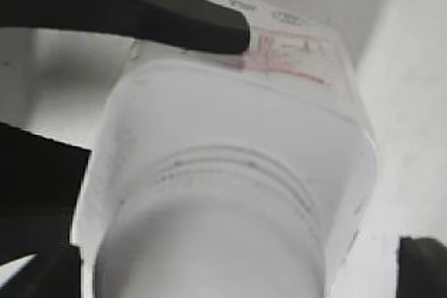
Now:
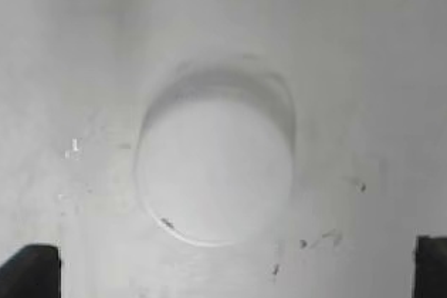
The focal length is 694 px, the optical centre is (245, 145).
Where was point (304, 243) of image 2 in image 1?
out of view
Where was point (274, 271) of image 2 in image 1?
out of view
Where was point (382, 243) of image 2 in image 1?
out of view
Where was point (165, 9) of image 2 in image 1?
out of view
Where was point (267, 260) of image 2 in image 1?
out of view
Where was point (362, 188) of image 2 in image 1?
out of view
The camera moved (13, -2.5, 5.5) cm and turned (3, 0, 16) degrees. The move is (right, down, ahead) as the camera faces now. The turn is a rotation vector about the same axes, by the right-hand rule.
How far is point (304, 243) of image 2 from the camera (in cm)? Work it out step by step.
Same point in image 1: out of view, so can't triangulate
Estimated depth ≈ 18.2 cm
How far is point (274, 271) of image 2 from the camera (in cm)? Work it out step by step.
Same point in image 1: out of view, so can't triangulate
Estimated depth ≈ 18.5 cm
